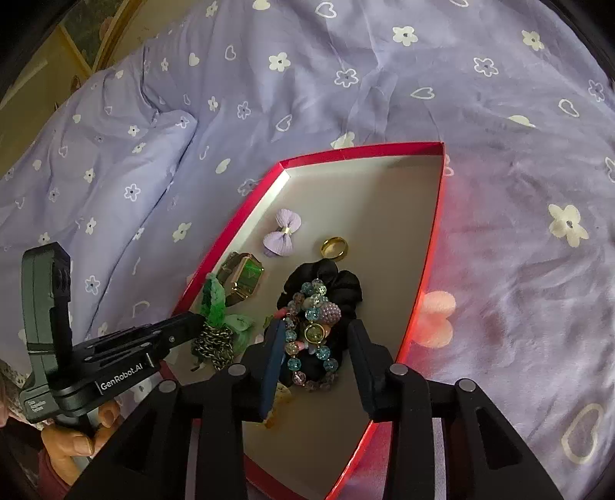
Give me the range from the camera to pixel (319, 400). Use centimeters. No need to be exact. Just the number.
13
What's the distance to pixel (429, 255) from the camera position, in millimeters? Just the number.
119
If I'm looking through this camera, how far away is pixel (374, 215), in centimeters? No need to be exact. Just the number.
20
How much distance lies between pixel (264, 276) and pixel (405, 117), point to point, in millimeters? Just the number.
262
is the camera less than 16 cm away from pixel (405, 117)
no
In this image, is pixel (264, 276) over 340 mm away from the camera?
no
